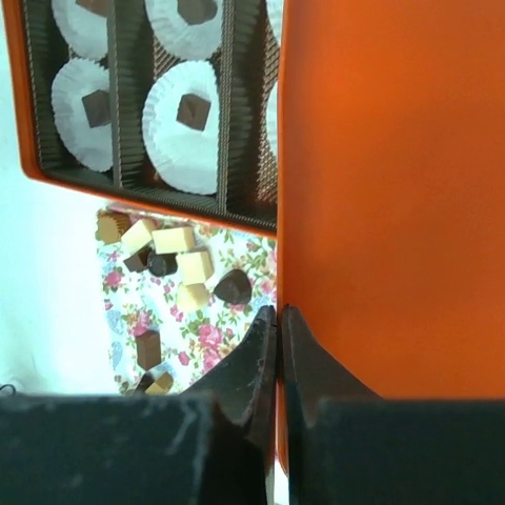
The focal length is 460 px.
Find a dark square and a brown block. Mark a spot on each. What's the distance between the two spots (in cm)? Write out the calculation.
Dark square: at (97, 107), depth ≈ 38.8 cm
Brown block: at (149, 339), depth ≈ 44.9 cm
Difference across the image ≈ 21.1 cm
Depth difference = 44.9 - 38.8 = 6.1 cm
Straight-line distance = √(difference across the image² + depth difference²) = √(21.1² + 6.1²) = 22.0 cm
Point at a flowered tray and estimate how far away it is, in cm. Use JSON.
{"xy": [202, 334], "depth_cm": 42.7}
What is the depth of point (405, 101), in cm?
14.0
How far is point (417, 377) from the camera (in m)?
0.158
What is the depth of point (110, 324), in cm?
47.6
